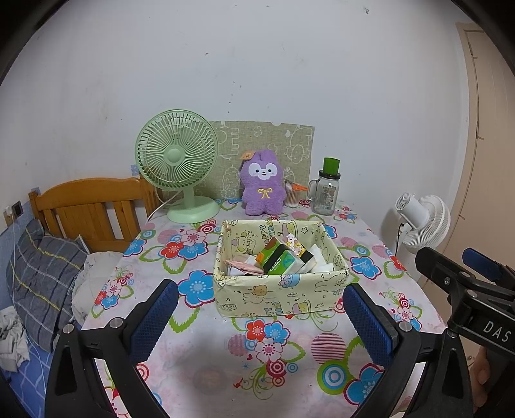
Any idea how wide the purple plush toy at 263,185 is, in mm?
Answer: 128 millimetres, roughly.
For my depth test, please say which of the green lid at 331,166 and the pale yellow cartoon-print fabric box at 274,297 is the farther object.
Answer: I think the green lid.
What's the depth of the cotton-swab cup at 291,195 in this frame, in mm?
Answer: Around 661 millimetres.
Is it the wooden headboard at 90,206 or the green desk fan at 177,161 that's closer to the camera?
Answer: The green desk fan is nearer the lens.
